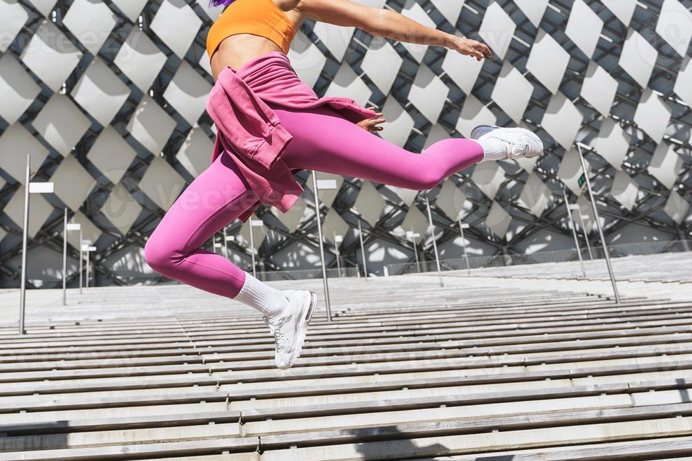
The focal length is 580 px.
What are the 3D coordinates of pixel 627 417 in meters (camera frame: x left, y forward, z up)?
(-1.35, 2.82, -0.90)

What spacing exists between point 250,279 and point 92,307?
33.1 ft

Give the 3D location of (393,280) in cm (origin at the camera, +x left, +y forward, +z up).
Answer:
(-175, 2171, -184)

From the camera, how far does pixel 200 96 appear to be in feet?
89.3

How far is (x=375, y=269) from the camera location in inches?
1344

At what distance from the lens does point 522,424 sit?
280cm

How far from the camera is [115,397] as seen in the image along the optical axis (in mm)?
3348

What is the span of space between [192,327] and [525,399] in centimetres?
479

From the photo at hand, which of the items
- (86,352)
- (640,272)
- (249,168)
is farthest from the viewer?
(640,272)

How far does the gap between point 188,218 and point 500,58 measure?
3135 centimetres

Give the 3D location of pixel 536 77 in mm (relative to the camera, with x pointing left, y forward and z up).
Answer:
(-10012, 30484, 8059)

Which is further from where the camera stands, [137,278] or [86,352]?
[137,278]

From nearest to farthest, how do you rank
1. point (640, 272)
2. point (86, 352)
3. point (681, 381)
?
point (681, 381) < point (86, 352) < point (640, 272)

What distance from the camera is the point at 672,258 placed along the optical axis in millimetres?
22640

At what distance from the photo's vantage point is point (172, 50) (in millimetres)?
27424

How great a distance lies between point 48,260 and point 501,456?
31.4m

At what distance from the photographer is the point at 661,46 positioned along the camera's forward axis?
106 ft

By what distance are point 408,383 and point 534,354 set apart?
1330mm

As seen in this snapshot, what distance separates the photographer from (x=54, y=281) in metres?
29.5

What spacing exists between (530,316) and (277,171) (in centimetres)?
595

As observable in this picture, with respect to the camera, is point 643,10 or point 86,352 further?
point 643,10

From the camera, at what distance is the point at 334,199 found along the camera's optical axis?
32600mm

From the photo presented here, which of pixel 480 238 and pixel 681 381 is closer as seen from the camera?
pixel 681 381
